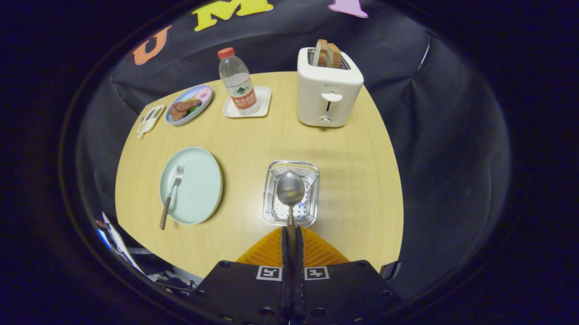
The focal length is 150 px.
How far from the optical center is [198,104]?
38.2 centimetres

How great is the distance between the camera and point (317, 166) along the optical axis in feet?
1.033

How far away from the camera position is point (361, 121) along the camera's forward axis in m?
0.365

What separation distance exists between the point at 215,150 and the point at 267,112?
0.180 metres

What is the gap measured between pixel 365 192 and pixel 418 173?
1.787 feet

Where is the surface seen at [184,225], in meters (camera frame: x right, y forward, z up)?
(-0.273, 0.253, -0.172)

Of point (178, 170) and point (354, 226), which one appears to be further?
point (178, 170)

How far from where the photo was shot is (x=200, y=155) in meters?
0.306

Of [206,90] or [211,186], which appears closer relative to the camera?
[211,186]

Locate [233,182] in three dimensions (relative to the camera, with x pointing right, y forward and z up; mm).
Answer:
(-134, 303, -43)

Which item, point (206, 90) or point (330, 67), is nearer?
point (330, 67)

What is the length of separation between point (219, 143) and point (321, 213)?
311 mm

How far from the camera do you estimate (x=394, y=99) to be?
653 millimetres

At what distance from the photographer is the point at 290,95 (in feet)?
1.316

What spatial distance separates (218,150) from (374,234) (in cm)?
43.5

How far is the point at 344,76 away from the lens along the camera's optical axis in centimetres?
20.0

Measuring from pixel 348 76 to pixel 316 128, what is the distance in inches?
6.97

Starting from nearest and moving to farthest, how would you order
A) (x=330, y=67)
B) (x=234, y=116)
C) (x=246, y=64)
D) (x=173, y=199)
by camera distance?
(x=330, y=67), (x=173, y=199), (x=234, y=116), (x=246, y=64)

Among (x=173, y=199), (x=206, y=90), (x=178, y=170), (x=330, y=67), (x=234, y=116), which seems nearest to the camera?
(x=330, y=67)

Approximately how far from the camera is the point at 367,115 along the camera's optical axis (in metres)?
0.374

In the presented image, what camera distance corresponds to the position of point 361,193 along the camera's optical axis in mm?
290

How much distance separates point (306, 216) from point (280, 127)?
247mm

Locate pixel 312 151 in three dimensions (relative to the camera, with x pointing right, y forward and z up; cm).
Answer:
(4.3, 33.0, 3.5)
